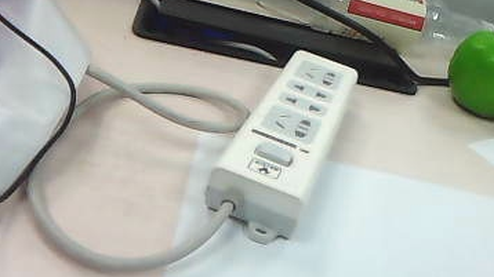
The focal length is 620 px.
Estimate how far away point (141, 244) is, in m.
0.326
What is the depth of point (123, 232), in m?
0.330
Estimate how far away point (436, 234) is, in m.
0.406
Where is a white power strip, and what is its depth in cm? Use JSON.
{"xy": [267, 172], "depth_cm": 35.1}
